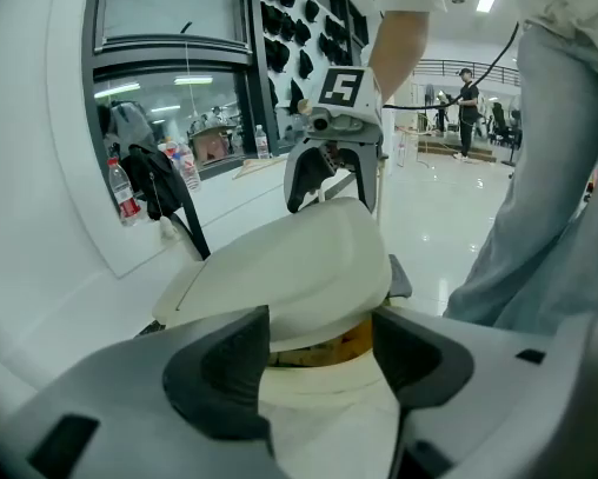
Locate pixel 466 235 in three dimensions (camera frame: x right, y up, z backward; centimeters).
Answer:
(122.9, -0.7, -97.9)

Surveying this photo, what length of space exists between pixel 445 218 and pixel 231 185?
5.044ft

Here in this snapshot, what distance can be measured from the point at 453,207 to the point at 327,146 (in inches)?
68.11

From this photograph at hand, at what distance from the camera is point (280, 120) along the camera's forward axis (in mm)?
1252

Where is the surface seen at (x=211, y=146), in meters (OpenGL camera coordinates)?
(-0.540, 0.543, -0.932)

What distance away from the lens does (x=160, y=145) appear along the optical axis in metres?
0.590

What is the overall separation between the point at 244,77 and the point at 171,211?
1005 mm

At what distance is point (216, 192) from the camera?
69.6 centimetres

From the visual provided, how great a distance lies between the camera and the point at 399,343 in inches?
3.04

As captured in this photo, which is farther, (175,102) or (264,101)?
(264,101)

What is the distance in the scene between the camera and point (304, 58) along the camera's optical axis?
1072 millimetres

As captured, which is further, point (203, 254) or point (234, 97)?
point (234, 97)

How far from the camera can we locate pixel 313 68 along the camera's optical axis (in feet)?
4.075

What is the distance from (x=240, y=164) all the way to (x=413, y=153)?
8.634ft

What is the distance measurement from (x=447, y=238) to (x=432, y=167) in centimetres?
173.5

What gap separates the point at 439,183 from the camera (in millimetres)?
1639

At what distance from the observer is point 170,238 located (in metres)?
0.508

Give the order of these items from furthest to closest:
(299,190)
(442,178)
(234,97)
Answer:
(442,178), (234,97), (299,190)

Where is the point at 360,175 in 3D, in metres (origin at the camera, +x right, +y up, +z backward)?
(0.074, 0.076, -0.195)

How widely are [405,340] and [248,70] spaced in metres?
1.387

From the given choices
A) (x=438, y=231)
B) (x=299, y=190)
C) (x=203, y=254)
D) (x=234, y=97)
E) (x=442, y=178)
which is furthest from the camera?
(x=442, y=178)

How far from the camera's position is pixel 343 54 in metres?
1.445
